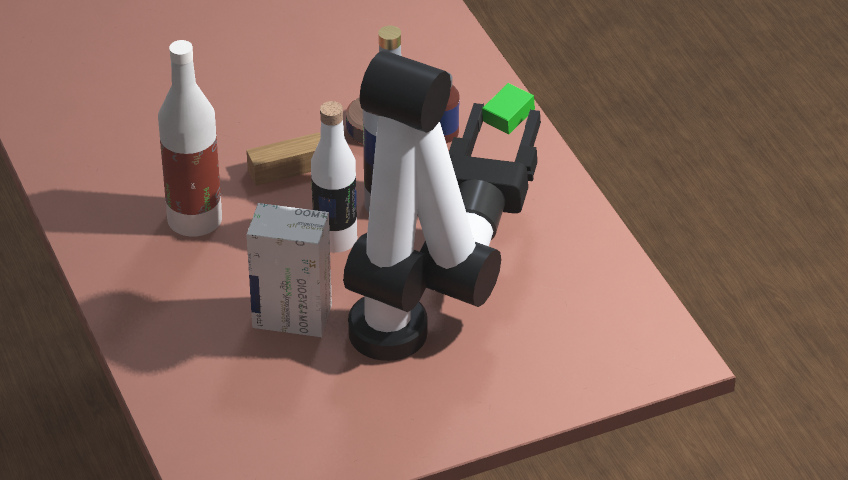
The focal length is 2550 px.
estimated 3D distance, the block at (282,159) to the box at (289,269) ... 1.1 feet.
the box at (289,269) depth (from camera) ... 10.8 feet.
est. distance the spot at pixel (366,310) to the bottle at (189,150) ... 1.1 feet.
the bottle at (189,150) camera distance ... 11.2 feet.
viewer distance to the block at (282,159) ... 11.7 feet.
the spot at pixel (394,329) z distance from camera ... 10.9 feet.
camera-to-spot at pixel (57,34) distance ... 12.6 feet.
